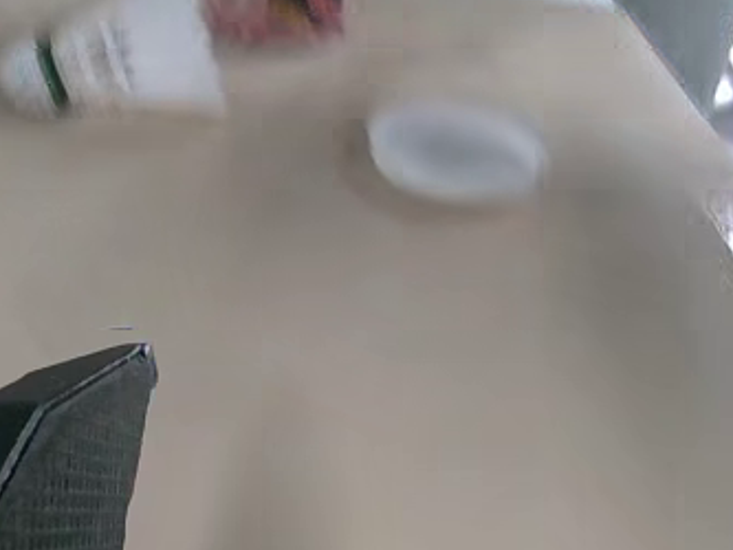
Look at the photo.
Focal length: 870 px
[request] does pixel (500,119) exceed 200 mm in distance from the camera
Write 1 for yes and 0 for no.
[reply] 1
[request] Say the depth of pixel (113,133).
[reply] roughly 321 mm
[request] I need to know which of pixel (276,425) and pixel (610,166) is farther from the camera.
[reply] pixel (610,166)
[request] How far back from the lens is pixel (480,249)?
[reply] roughly 282 mm
